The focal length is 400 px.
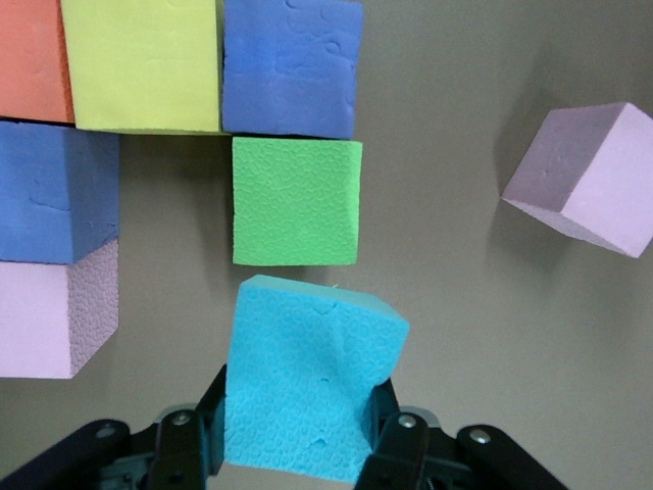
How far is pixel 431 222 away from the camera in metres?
0.261

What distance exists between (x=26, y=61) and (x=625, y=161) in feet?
0.922

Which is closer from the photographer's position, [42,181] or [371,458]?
[371,458]

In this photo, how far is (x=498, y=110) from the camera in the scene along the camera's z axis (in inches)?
9.77

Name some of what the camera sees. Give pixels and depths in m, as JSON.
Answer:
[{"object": "light-blue block", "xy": [306, 383], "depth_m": 0.131}]

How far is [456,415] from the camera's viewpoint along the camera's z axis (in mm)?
304

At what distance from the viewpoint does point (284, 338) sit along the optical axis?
0.426 feet

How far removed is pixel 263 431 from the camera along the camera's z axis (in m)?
0.131

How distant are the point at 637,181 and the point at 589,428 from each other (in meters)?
0.225

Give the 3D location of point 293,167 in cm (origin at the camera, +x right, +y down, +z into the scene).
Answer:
(-1.7, -3.7, 18.1)

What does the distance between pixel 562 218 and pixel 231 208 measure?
192 millimetres

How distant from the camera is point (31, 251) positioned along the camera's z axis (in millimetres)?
176

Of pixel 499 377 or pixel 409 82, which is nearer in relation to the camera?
pixel 409 82

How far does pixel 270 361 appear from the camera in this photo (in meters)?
0.130

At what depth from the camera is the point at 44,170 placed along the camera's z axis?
16.8 cm

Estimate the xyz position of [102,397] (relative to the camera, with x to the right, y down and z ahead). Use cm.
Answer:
(-15.2, 9.9, 26.2)

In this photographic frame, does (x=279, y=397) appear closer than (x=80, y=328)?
Yes

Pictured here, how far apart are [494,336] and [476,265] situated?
0.058 m
